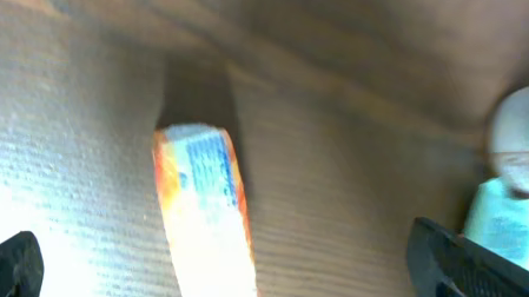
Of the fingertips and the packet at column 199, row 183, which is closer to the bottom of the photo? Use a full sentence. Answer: The fingertips are closer to the bottom edge than the packet at column 199, row 183.
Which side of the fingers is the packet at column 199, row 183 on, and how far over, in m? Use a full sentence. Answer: Seen from the wrist camera, the packet at column 199, row 183 is offset from the fingertips by 0.006 m to the left.
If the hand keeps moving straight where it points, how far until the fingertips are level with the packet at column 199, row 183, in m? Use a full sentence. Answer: Ignoring sideways offset, the packet at column 199, row 183 is ahead of the fingertips along the approach axis by 0.042 m.
